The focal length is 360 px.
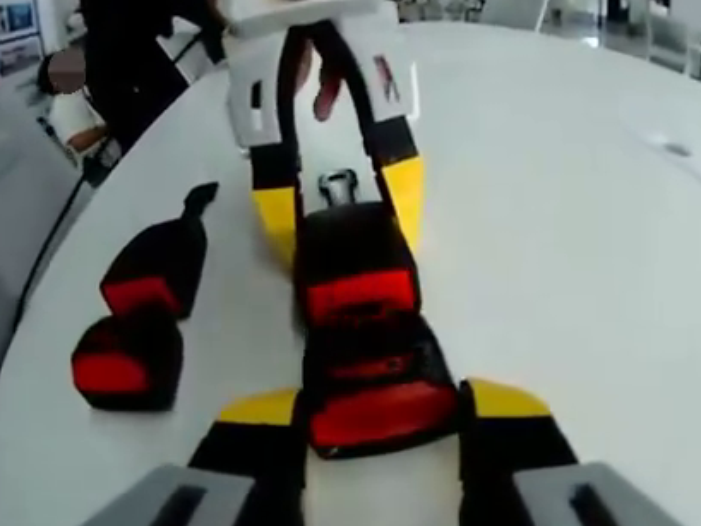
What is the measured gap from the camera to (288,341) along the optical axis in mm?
161

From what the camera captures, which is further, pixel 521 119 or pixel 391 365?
pixel 521 119

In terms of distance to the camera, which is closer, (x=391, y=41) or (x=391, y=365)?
(x=391, y=365)

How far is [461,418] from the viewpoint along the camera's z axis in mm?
99

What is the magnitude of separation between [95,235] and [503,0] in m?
1.740

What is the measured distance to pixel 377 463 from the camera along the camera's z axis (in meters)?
0.113

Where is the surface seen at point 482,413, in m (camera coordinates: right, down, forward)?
(0.035, 0.042, 0.088)

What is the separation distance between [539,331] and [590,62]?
0.736 m

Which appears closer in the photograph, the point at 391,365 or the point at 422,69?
the point at 391,365

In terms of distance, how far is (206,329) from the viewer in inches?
6.76

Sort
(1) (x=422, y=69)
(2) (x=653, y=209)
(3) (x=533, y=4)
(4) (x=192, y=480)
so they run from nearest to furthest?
1. (4) (x=192, y=480)
2. (2) (x=653, y=209)
3. (1) (x=422, y=69)
4. (3) (x=533, y=4)

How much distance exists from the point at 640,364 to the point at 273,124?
0.201 metres

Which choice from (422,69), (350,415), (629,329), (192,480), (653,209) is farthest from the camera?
(422,69)

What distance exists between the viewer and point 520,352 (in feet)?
0.446

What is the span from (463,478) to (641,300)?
4.99 inches

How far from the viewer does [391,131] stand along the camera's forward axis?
0.165 metres

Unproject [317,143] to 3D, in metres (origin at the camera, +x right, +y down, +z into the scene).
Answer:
(-0.032, -0.115, 0.334)

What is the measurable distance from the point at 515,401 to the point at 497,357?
0.047 meters

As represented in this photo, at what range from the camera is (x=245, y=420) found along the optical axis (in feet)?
0.287

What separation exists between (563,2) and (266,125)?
6349mm

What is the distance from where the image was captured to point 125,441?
0.124 m

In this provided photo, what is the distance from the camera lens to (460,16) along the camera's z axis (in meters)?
4.407

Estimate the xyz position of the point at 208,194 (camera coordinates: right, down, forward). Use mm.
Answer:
(-115, -53, 272)
